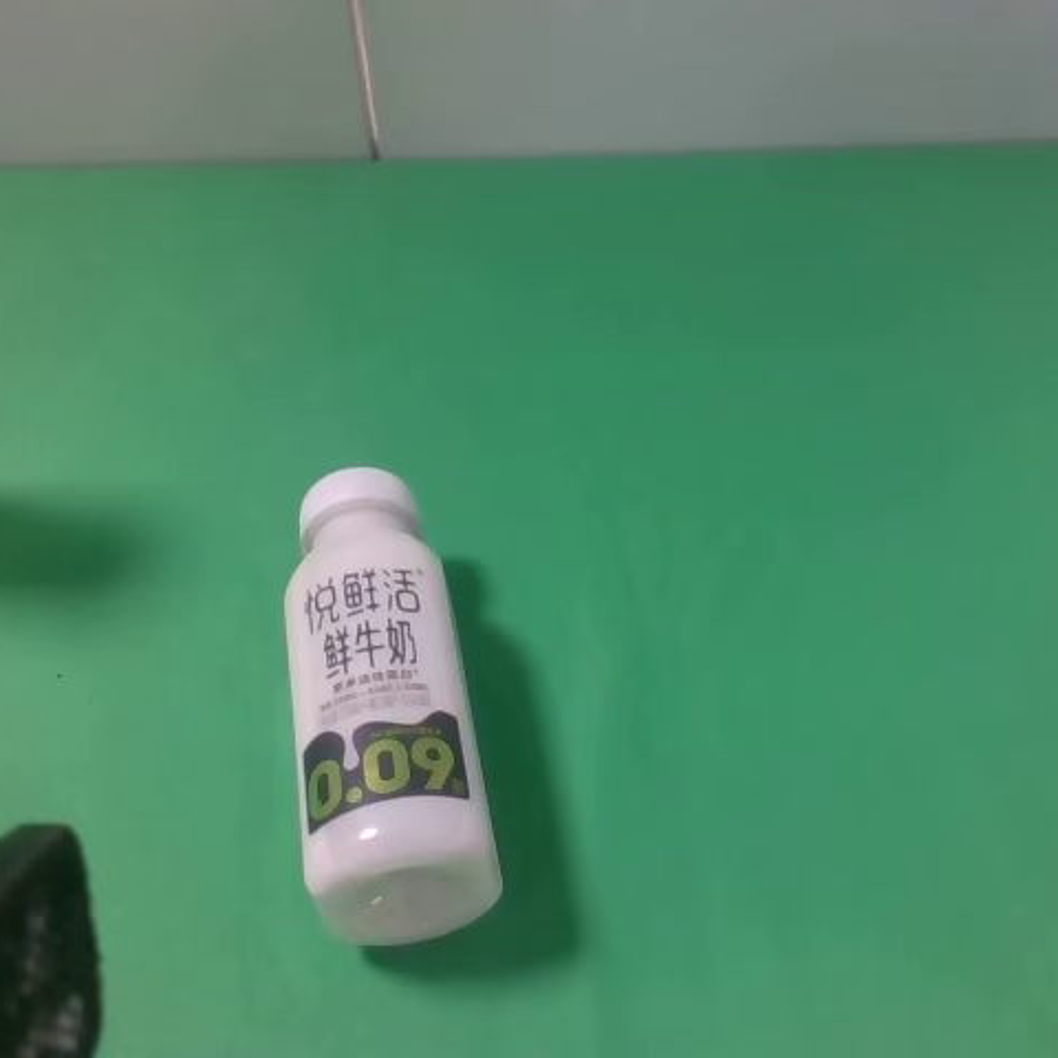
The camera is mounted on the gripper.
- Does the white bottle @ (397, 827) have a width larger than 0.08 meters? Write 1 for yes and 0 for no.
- 0
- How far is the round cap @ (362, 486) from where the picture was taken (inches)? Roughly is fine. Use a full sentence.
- The distance between the lens and the round cap @ (362, 486) is 17 inches.
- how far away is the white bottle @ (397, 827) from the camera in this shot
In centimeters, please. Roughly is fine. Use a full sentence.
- In camera coordinates, the white bottle @ (397, 827) has a depth of 35 centimeters.
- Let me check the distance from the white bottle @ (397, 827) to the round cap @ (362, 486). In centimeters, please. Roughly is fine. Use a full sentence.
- Measured in 3D, the distance from the white bottle @ (397, 827) to the round cap @ (362, 486) is 13 centimeters.
